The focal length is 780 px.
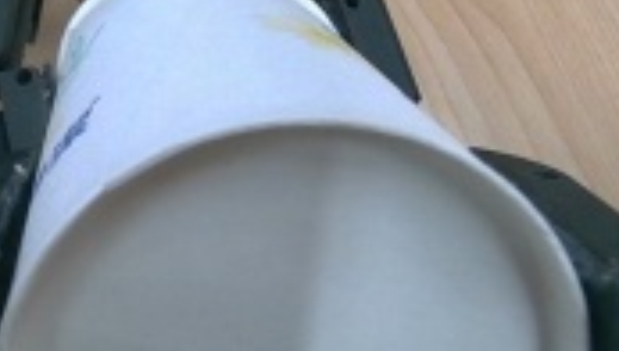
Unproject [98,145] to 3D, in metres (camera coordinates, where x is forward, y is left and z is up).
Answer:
(0.069, 0.019, 0.003)

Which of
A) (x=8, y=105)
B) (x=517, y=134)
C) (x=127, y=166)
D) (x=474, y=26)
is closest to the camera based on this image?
(x=127, y=166)

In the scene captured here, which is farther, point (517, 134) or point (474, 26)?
point (474, 26)

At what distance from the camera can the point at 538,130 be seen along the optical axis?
276mm

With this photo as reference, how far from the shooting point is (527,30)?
0.304 meters

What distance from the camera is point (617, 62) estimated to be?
29.3cm

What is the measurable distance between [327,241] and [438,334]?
0.046ft

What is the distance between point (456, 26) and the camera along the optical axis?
306 mm

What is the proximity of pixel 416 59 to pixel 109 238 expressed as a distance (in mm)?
246

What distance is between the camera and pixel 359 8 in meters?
0.151

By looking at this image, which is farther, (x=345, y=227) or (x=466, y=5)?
(x=466, y=5)

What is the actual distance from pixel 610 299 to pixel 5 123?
0.098 meters

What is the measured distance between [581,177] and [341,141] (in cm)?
21.6

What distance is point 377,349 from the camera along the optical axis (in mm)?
72

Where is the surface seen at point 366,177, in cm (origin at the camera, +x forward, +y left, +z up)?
(6.7, -0.4, 0.0)

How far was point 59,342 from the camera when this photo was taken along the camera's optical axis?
6.5cm

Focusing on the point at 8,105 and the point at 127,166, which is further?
the point at 8,105

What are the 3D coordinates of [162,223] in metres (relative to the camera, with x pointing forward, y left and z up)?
(0.064, 0.012, -0.004)

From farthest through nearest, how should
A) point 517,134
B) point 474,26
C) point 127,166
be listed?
point 474,26 > point 517,134 > point 127,166

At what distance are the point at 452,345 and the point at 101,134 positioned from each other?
37 mm

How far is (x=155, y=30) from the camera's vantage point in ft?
0.296

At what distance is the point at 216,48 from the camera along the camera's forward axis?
7.9 centimetres

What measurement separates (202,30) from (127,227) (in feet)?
0.100
